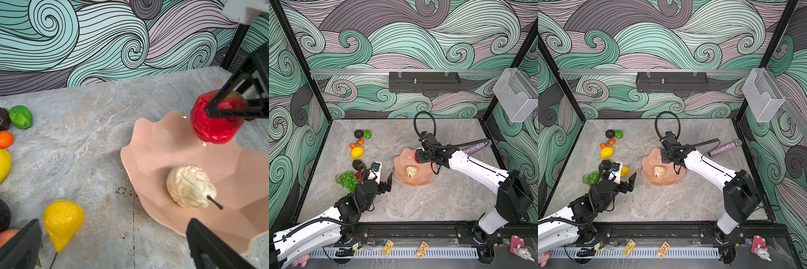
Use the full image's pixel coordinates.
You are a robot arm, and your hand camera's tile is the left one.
What's the forward offset of the shallow salmon-pink scalloped bowl at <246, 167> from the fingertips along the tool axis?
A: 15.2 cm
B: 8.2 cm
=> A
The glossy red plastic apple at <211, 130> — depth?
A: 198.3 cm
B: 21.2 cm
C: 44.7 cm
D: 94.2 cm
=> B
which direction should the robot hand go, and how much, to face the glossy red plastic apple at <211, 130> straight on
A: 14.0 cm to the left; 0.2 cm up
B: 14.0 cm to the right; 0.2 cm up
=> B
Which way is the shallow salmon-pink scalloped bowl at <246, 167> from the gripper, left or right?
A: right
B: left
=> A
